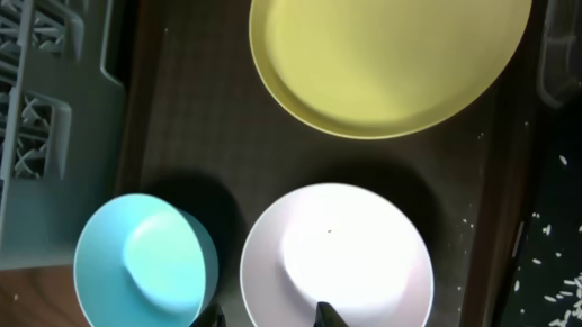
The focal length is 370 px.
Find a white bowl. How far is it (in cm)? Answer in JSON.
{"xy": [337, 252], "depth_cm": 26.9}
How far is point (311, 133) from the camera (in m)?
0.282
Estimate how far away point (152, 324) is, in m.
0.303
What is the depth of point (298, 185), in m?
0.283
